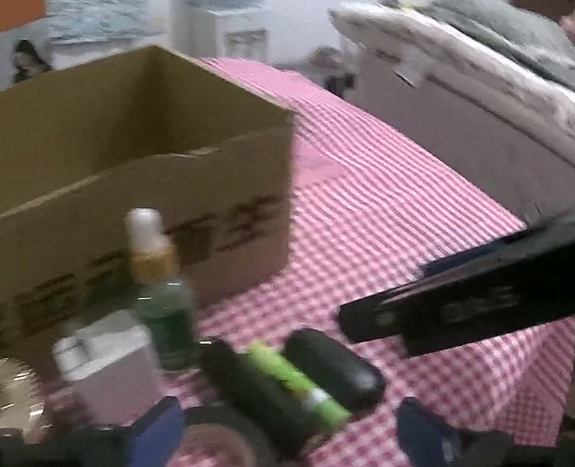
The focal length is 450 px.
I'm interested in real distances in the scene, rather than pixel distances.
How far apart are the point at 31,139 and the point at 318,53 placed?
205.4 centimetres

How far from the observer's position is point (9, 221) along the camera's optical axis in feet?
0.541

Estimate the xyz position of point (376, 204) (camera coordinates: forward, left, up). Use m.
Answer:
(0.368, -0.073, 0.025)

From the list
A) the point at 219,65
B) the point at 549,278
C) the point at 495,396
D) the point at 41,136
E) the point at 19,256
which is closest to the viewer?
the point at 549,278

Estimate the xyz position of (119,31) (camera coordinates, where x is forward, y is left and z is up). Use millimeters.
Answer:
(1665, 693, 869)

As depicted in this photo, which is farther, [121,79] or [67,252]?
[121,79]

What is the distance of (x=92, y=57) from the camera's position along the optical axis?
1.664 metres

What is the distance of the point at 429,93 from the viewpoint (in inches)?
28.82

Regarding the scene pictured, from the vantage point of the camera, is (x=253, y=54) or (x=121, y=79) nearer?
(x=121, y=79)

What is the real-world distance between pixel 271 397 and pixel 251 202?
10.4 centimetres

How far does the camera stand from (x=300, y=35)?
2103 millimetres

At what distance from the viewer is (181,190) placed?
21.3 cm

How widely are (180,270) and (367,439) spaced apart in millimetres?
134

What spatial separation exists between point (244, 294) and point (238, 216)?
0.060 metres

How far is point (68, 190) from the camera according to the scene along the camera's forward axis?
17.7 centimetres

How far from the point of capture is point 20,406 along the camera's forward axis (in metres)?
0.166

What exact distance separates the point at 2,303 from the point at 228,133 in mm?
184

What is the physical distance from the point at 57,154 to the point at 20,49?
89.8cm

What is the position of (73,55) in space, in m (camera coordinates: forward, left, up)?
(1.616, 0.869, 0.765)

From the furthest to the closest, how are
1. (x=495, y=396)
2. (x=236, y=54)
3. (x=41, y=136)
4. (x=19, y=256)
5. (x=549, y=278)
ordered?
(x=236, y=54) > (x=41, y=136) > (x=495, y=396) > (x=19, y=256) > (x=549, y=278)

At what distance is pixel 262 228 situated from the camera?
0.862 ft

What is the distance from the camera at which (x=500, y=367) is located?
0.235 m

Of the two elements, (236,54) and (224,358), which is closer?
(224,358)
